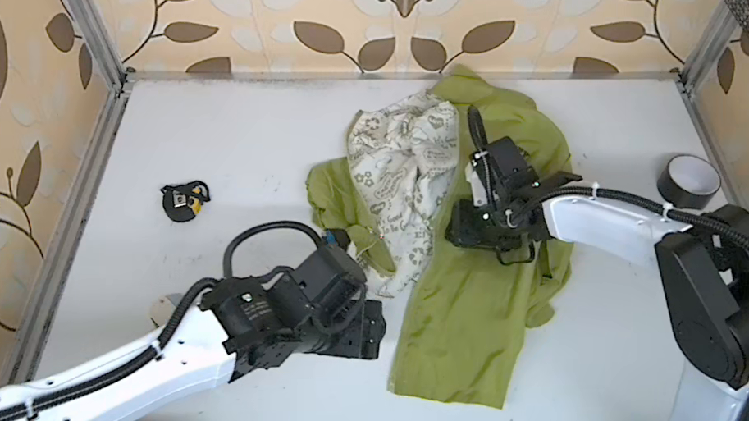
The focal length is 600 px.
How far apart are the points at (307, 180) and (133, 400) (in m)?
0.594
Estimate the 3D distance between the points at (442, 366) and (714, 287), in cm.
43.9
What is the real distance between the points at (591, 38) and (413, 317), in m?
0.662
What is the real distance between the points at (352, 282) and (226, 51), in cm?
73.8
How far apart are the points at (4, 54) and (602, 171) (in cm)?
99.5
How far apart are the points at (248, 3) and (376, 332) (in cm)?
67.6
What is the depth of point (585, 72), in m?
1.259
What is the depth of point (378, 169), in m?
1.065
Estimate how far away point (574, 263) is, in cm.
96.3
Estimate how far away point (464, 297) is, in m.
0.912
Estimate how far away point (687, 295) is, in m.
0.500
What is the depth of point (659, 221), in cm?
56.2
